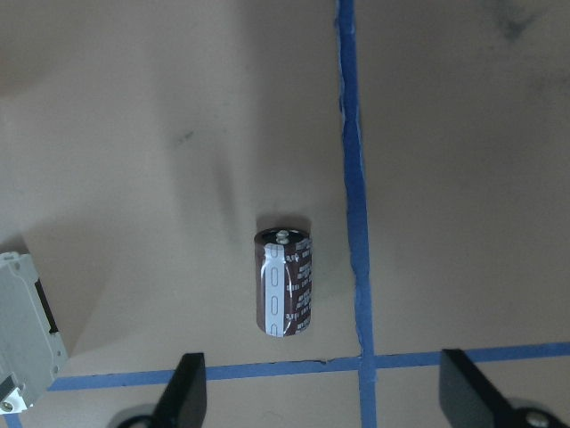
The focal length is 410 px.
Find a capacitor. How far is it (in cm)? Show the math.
Pixel: (285, 282)
Endpoints: (282, 229), (285, 336)
Span in pixels = √((285 - 282)² + (336 - 229)²) = 107 px
Physical span ≈ 5.6 cm
Depth = focal length · physical span / span in pixels = 410 · 5.6 / 107 = 21.5 cm
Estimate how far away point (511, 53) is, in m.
0.198
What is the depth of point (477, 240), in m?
0.228
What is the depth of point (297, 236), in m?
0.216
